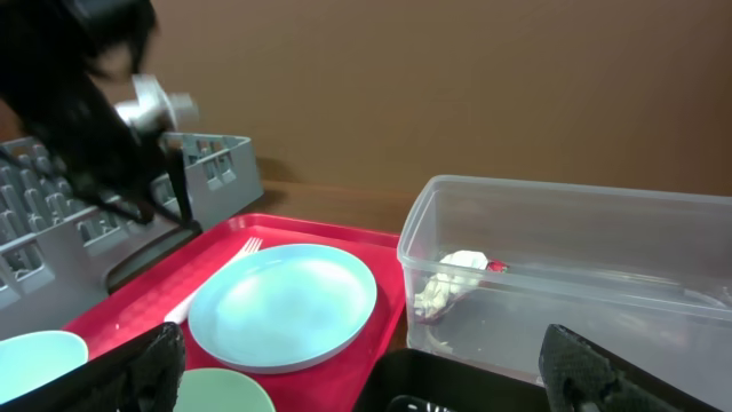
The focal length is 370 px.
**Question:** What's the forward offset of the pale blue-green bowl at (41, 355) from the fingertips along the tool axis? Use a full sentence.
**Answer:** The remaining forward travel before the fingers are even with the pale blue-green bowl at (41, 355) is 144 millimetres.

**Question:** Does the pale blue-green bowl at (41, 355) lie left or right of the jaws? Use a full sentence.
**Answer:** To bring the tool in line with the pale blue-green bowl at (41, 355), nudge it left.

